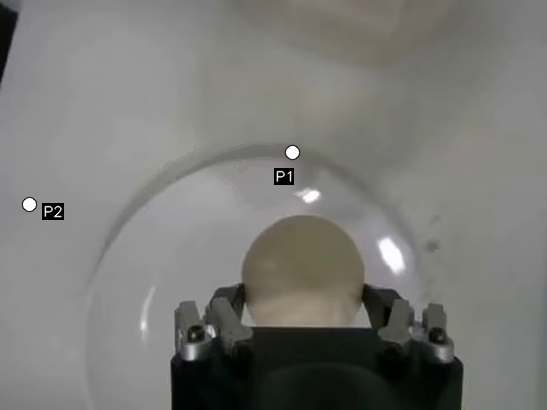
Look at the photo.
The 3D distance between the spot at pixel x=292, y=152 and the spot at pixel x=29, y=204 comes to 27 cm.
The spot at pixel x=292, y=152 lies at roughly 40 cm from the camera.
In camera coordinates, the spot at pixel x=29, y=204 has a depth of 36 cm.
